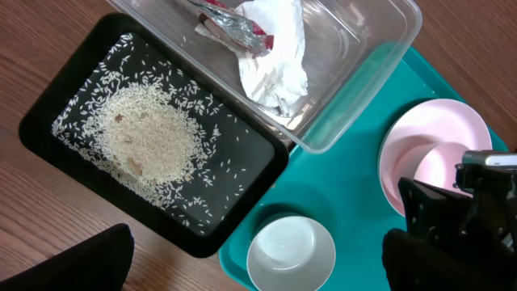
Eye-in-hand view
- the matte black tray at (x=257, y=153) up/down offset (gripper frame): 98 mm down
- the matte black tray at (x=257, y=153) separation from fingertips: 271 mm
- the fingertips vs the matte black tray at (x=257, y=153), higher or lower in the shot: lower
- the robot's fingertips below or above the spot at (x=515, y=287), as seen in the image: above
